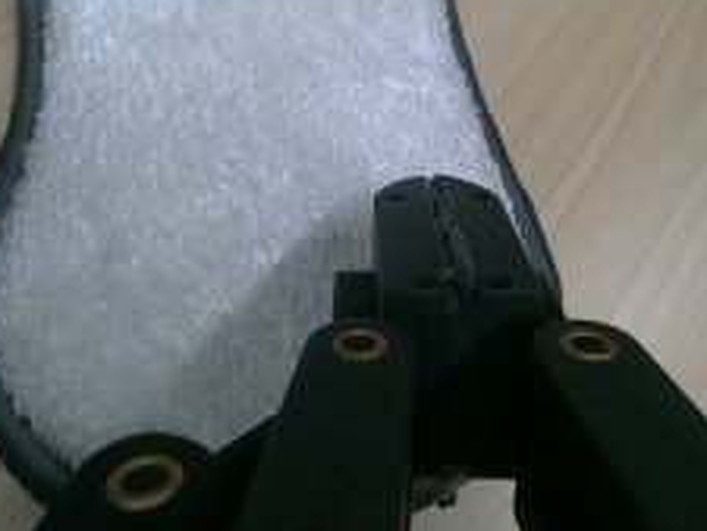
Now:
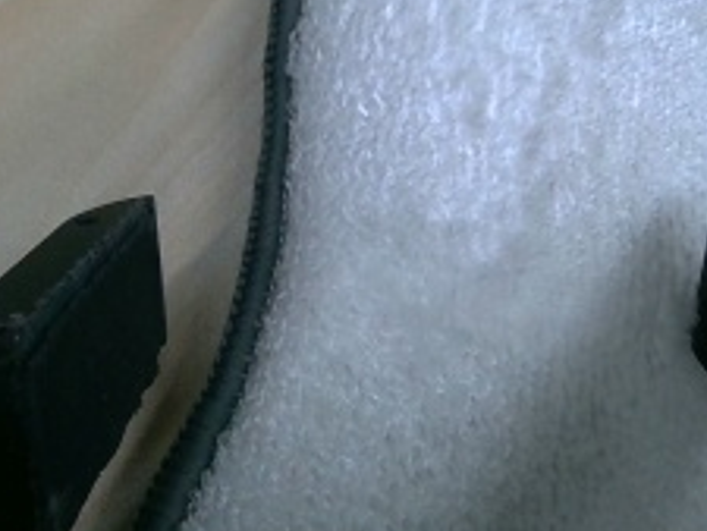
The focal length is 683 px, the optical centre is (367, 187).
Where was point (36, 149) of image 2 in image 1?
out of view
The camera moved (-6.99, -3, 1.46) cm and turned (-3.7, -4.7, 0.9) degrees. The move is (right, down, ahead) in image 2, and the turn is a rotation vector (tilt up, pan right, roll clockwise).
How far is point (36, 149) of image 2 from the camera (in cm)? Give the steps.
Same point in image 1: out of view, so can't triangulate
Estimated depth ≈ 11.4 cm
